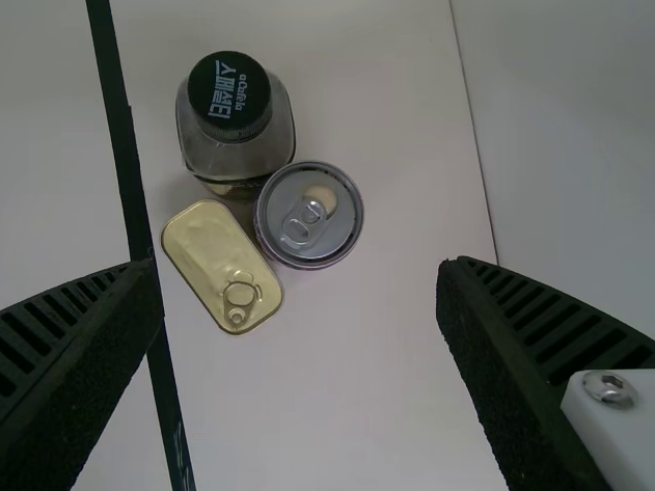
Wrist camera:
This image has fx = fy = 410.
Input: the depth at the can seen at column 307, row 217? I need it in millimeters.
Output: Maybe 206 mm.
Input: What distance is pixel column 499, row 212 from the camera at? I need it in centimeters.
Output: Depth: 37.4 cm.
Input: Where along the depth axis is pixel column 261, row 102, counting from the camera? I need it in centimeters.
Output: Estimated at 19.0 cm.
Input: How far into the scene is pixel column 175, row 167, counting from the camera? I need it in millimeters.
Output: Approximately 342 mm.
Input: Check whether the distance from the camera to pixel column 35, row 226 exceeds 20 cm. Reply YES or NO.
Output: YES.
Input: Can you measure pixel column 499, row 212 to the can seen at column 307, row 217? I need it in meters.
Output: Roughly 0.239 m.
